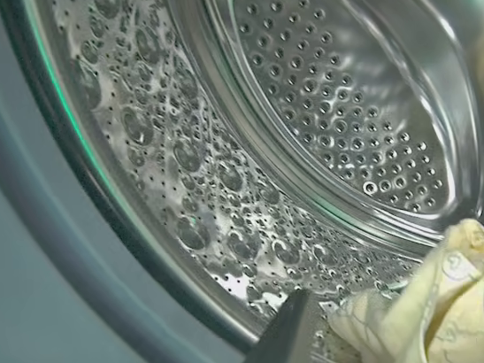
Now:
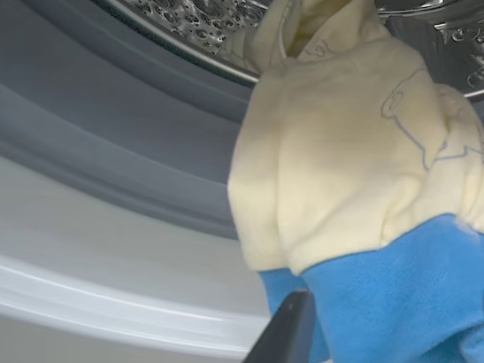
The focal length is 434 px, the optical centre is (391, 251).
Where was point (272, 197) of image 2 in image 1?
out of view
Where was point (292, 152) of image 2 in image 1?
out of view
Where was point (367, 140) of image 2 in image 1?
out of view
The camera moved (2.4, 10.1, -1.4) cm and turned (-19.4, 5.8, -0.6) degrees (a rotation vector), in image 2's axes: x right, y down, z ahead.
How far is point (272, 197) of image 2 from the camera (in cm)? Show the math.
Match in image 1: out of view, so can't triangulate
Depth by eye ≈ 12.8 cm
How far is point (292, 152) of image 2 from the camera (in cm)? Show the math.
Match in image 1: out of view, so can't triangulate
Depth by eye ≈ 12.6 cm
